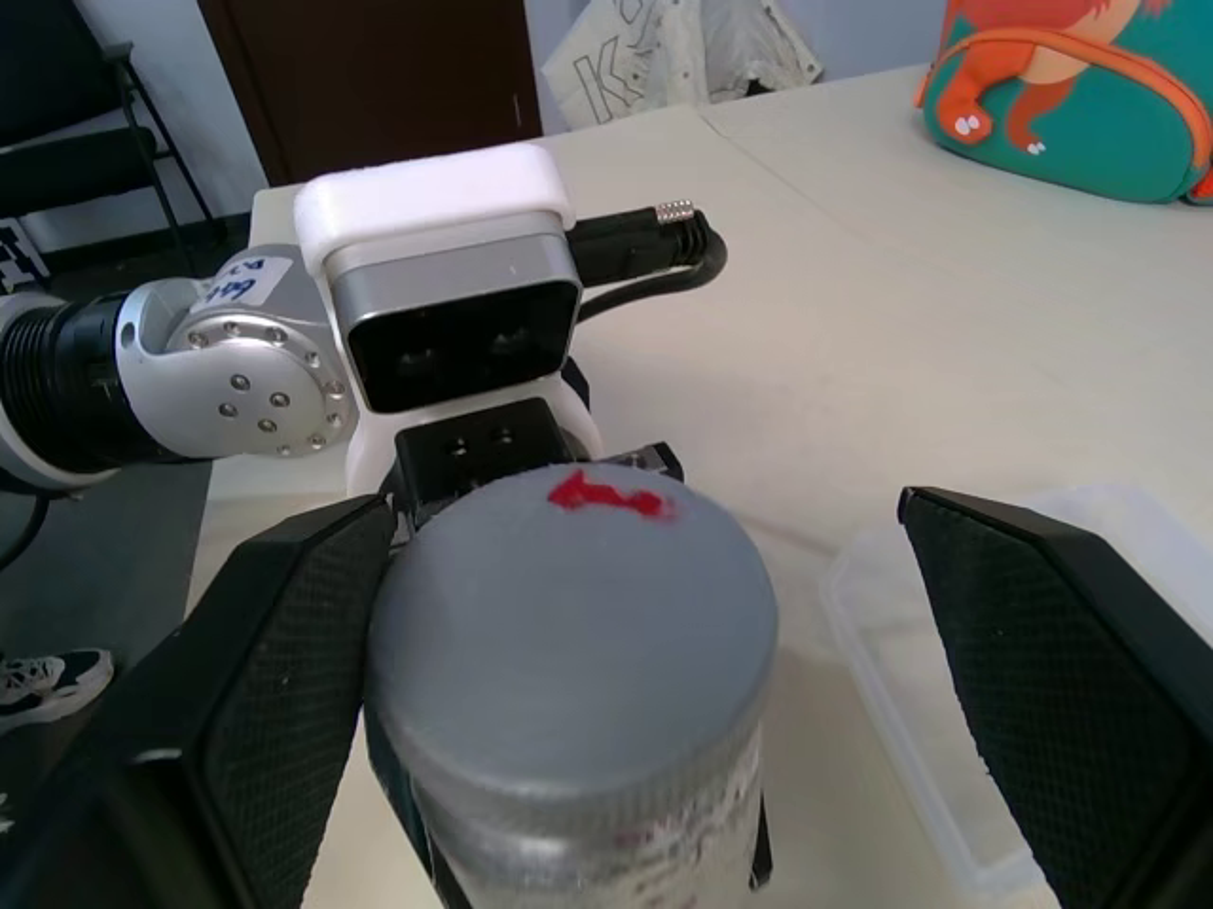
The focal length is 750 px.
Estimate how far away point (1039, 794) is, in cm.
7.1
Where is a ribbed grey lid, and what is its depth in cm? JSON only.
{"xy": [571, 658], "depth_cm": 8.1}
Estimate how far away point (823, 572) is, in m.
0.274
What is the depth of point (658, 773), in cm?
7.1
